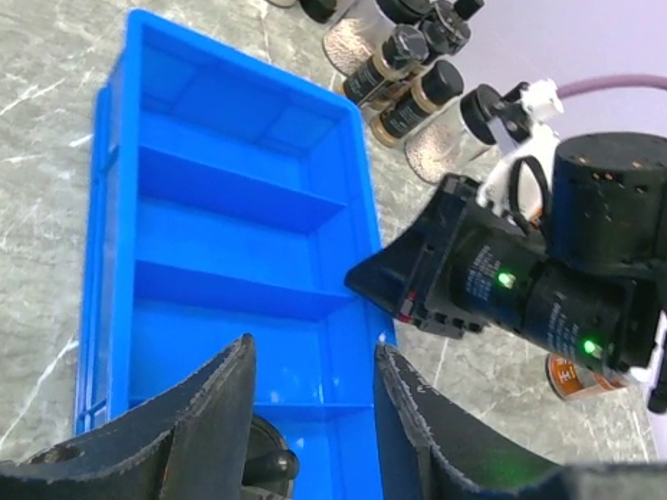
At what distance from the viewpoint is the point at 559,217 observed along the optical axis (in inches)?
10.75

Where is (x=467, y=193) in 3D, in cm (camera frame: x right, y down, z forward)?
(8.1, -3.4, 34.1)

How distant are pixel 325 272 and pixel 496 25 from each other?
1.417 feet

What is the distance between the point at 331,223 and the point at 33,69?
249 millimetres

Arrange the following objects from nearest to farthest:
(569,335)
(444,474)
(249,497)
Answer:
(444,474)
(249,497)
(569,335)

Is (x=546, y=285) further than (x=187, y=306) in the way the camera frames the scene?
No

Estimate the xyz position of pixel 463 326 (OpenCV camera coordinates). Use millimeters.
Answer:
(88, 52, 376)

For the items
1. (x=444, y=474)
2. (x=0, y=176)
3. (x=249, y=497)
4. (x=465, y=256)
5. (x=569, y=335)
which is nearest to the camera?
(x=444, y=474)

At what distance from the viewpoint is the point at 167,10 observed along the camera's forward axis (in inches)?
20.59

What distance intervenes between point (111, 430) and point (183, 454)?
1.4 cm

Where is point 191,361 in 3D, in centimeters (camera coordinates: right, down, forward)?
(-9.8, 7.7, 38.7)

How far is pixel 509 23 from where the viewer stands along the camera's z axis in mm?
710

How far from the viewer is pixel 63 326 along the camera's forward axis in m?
0.350

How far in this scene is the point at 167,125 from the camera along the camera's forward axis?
1.501 feet

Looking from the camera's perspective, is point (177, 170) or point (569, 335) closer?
point (569, 335)

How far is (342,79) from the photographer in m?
0.649

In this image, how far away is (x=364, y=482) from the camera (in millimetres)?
376

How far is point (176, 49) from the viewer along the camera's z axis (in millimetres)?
402

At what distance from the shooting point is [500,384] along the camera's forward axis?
597 mm

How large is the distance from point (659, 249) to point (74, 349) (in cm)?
33.1

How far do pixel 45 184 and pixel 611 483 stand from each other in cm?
41.3

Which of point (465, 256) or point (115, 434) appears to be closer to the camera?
point (115, 434)

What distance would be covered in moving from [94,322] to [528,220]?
27.7 cm
